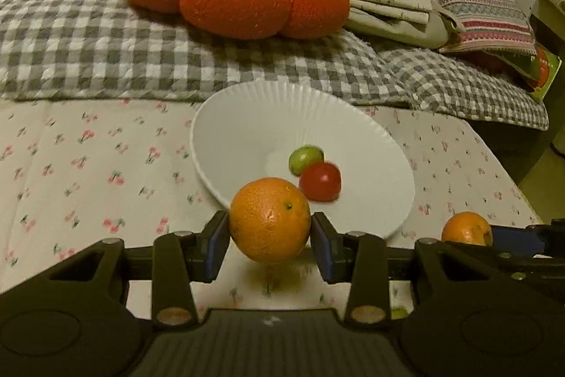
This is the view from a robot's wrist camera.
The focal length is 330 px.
(1) To pick up the larger orange at (268, 216), how wide is it across?
Options: 0.237 m | 0.068 m | 0.036 m | 0.126 m
Solution: 0.036 m
(2) What gripper opening do I need for the red tomato at (320, 180)?
Options: 0.060 m | 0.037 m
Solution: 0.037 m
(3) the depth at the white ribbed plate?
Options: 0.323 m | 0.966 m | 0.558 m
Solution: 0.323 m
(4) I need to know which of the green fruit at (303, 156) and the larger orange at (268, 216) is farther from the camera.
Options: the larger orange | the green fruit
Solution: the green fruit
